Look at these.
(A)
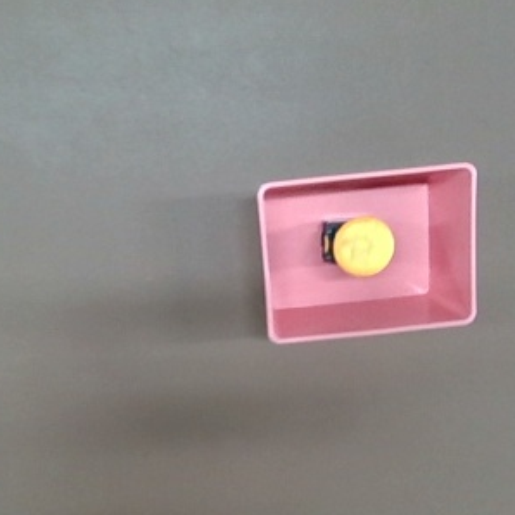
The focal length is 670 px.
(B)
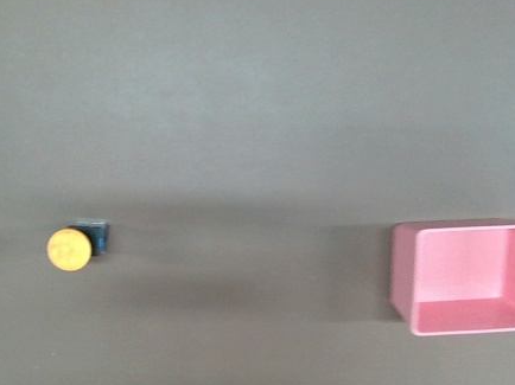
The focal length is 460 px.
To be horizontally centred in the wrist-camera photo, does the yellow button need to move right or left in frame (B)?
Right
